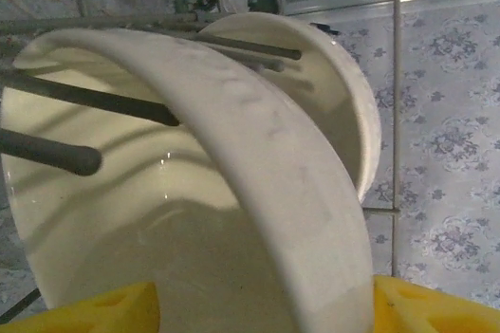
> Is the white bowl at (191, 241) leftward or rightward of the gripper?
left
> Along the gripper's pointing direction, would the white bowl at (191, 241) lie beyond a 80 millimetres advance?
No
